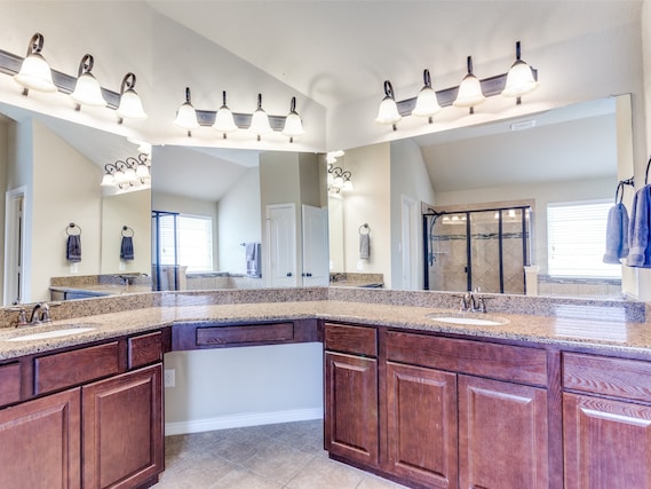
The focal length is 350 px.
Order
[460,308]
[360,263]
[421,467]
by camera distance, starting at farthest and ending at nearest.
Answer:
[360,263], [460,308], [421,467]

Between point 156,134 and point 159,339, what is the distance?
1387 millimetres

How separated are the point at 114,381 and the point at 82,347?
23 cm

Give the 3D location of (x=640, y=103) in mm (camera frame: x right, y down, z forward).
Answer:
(1585, -711, 1857)

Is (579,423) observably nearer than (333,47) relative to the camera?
Yes

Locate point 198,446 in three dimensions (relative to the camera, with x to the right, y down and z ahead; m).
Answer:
(-0.81, 1.28, 2.22)

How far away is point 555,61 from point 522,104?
0.87 feet

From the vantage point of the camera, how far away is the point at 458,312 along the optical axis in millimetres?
2164

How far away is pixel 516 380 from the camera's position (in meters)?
1.55

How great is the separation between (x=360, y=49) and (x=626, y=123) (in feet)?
5.09

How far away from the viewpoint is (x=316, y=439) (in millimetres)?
2320

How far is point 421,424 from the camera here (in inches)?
68.9

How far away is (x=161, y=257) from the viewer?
2.35m

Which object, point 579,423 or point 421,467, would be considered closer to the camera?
point 579,423

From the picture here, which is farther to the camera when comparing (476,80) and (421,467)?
(476,80)

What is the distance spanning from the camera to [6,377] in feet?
4.14

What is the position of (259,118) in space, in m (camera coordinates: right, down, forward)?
(-0.49, -0.92, 2.58)

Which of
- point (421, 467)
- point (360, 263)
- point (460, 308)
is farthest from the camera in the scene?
point (360, 263)

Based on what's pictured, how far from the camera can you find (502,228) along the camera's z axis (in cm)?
221

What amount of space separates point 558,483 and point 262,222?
2117 mm

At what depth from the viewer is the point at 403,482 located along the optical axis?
6.04 ft

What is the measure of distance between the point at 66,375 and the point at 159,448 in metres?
0.68

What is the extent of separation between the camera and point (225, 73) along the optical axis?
2.51 metres
